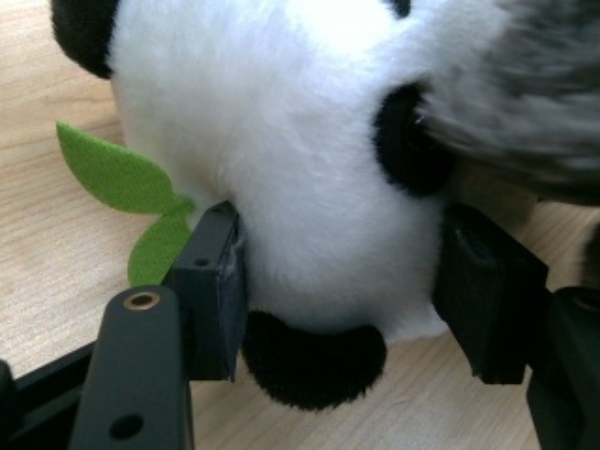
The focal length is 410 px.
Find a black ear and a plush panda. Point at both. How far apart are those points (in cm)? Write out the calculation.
Black ear: at (315, 370), depth ~ 8.5 cm
Plush panda: at (315, 79), depth ~ 8.1 cm
Difference across the image ~ 5.9 cm
Depth difference = 8.5 - 8.1 = 0.4 cm
Distance = sqrt(difference across the image**2 + depth difference**2) = sqrt(5.9**2 + 0.4**2) = 5.9 cm
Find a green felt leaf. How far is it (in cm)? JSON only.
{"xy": [162, 242], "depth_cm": 12.2}
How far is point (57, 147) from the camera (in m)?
0.146
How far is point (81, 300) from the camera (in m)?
0.129
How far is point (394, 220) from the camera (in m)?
0.084
